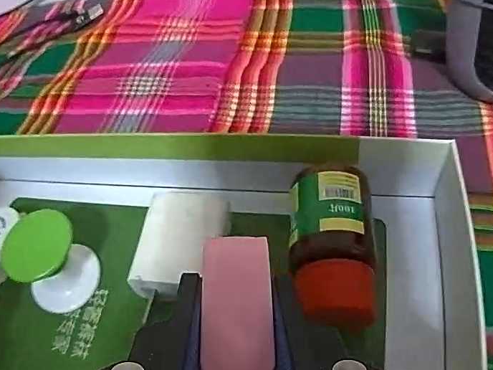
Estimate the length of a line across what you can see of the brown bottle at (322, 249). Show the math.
Physical size ~ 2.8 cm
Endpoints: (288, 252), (373, 247)
Size in the image = sqrt((373 - 288)**2 + (252 - 247)**2) = 85 px
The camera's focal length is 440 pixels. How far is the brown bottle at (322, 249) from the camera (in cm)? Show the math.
Depth = focal length * physical size / size in the image = 440 * 2.8 / 85 = 14.5 cm
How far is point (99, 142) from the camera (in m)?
0.187
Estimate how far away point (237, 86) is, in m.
0.244
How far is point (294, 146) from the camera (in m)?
0.170
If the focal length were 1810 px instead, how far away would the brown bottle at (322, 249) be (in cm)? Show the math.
Depth = focal length * physical size / size in the image = 1810 * 2.8 / 85 = 59.6 cm
